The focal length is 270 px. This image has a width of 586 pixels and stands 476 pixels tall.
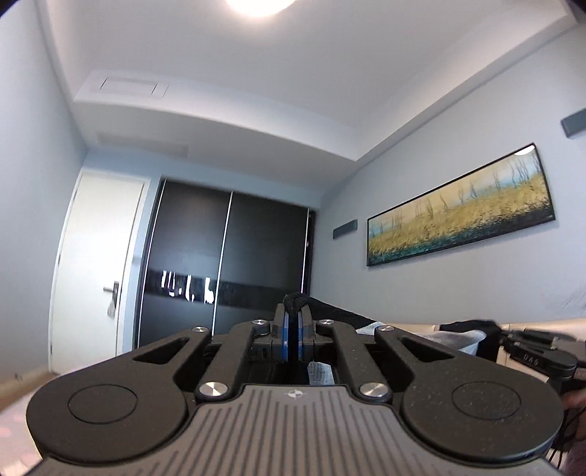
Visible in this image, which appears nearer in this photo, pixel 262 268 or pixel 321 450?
pixel 321 450

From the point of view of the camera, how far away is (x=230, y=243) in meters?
2.770

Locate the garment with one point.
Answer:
(329, 311)

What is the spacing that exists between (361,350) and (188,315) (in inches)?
105.82

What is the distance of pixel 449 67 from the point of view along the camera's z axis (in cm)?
129.5

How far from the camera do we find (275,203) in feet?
10.030

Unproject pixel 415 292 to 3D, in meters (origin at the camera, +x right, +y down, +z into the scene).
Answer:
(0.770, 0.301, 1.602)

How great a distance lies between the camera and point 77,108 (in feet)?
5.209

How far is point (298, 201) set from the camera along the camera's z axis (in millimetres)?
3113

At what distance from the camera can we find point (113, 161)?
2.375 metres

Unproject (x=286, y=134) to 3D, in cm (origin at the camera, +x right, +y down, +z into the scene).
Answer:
(-6.5, -91.6, 214.7)

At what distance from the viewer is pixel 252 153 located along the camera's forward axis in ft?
7.976

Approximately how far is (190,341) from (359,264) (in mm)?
2256

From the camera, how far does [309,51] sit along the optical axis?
158.5 cm

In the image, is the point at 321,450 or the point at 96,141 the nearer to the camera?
the point at 321,450

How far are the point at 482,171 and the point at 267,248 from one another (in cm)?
221.1

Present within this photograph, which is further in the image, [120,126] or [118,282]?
[118,282]

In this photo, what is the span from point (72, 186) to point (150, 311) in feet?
5.125
